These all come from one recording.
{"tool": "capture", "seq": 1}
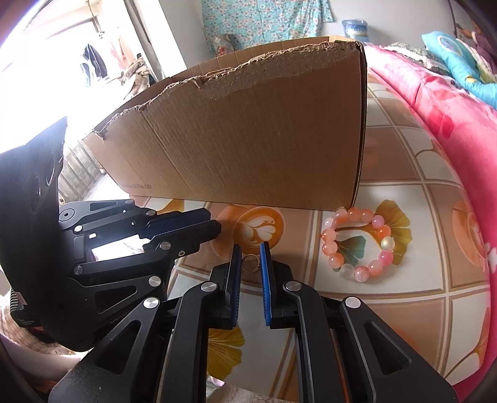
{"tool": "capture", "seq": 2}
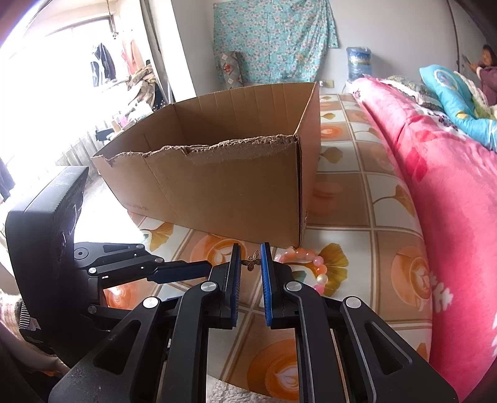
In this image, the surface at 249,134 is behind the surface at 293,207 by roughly 8.1 inches.
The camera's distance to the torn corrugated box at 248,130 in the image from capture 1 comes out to 3.9 inches.
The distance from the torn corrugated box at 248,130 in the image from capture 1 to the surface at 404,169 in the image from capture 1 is 5.6 inches.
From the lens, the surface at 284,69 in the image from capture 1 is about 2.6 inches away.
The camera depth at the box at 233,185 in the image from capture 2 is 5.4 inches.
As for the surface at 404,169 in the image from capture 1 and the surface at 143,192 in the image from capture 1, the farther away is the surface at 143,192 in the image from capture 1.
